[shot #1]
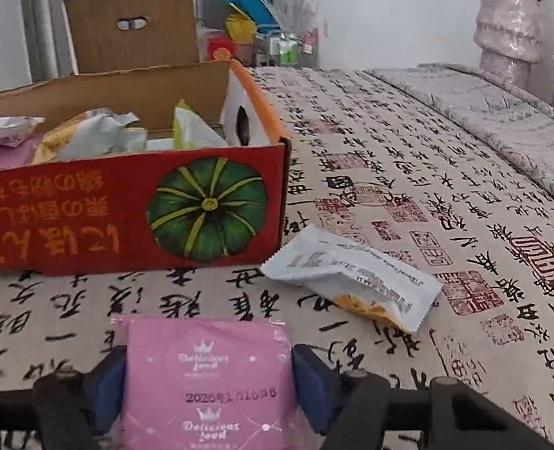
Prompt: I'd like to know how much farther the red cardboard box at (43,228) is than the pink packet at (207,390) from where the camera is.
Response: About 75 mm.

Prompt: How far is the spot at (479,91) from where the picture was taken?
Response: 613 mm from the camera.

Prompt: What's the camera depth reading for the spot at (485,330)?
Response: Maybe 190 mm.

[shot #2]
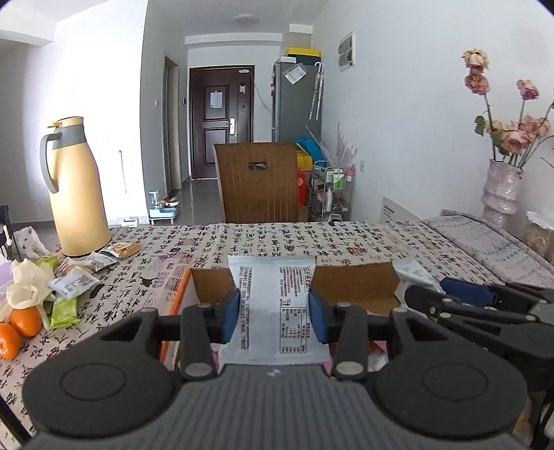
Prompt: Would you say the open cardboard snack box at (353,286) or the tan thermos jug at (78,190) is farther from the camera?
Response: Farther: the tan thermos jug

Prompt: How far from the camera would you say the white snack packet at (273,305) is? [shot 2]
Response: Looks like 130 mm.

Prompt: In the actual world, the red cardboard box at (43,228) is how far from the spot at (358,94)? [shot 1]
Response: Around 495 mm.

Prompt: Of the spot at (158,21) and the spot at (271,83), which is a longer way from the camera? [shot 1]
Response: That's the spot at (158,21).

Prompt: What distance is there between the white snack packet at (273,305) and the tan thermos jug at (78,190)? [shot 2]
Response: Approximately 535 mm.

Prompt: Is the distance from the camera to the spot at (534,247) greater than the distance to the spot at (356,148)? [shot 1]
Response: no

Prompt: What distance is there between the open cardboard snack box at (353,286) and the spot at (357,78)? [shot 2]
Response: I get 2019 mm.

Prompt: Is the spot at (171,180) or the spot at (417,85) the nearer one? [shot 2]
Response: The nearer one is the spot at (417,85).

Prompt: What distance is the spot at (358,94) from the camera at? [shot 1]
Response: 575 mm.

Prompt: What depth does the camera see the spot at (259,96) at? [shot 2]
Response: It's roughly 4177 mm from the lens.

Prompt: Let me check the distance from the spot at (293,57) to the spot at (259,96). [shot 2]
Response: They're about 1738 mm apart.

